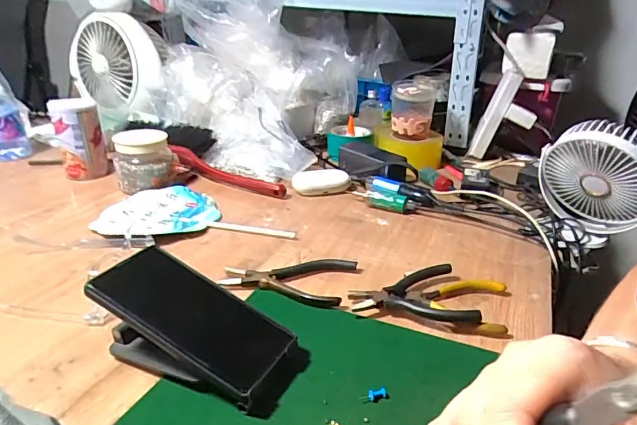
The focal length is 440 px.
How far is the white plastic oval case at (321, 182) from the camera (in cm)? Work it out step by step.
Opposite edges: (291, 185), (350, 179)
Actual size across the view ≈ 10.1 cm
Size in pixels = √((350 − 291)² + (185 − 179)²) = 59 px
Distance = focal length × actual size ÷ size in pixels = 440 × 10.1 ÷ 59 = 75.3 cm
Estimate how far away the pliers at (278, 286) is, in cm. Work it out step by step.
Opposite edges: (224, 269), (357, 269)
Actual size across the view ≈ 15.3 cm
Size in pixels = 357 − 224 = 133 px
Distance = focal length × actual size ÷ size in pixels = 440 × 15.3 ÷ 133 = 50.6 cm
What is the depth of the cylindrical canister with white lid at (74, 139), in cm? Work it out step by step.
Opposite edges: (69, 98), (89, 180)
Actual size across the view ≈ 13.9 cm
Size in pixels = √((89 − 69)² + (180 − 98)²) = 84 px
Distance = focal length × actual size ÷ size in pixels = 440 × 13.9 ÷ 84 = 72.8 cm
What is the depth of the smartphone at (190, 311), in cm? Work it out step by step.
Opposite edges: (112, 266), (271, 371)
Actual size across the view ≈ 16.1 cm
Size in pixels = √((271 − 112)² + (371 − 266)²) = 191 px
Distance = focal length × actual size ÷ size in pixels = 440 × 16.1 ÷ 191 = 37.1 cm
